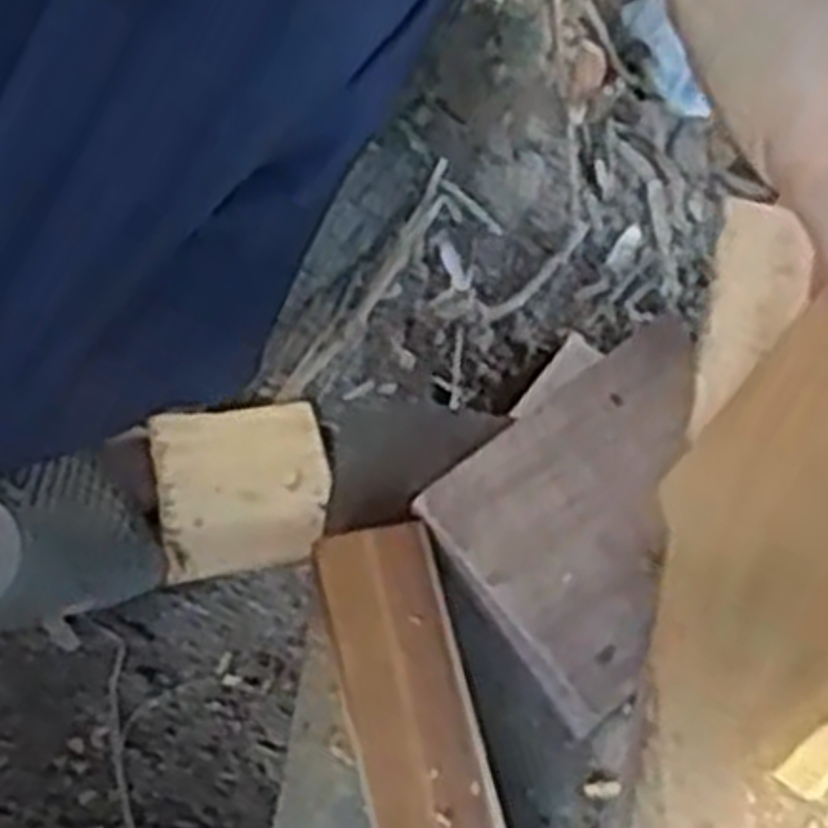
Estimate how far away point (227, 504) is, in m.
0.659
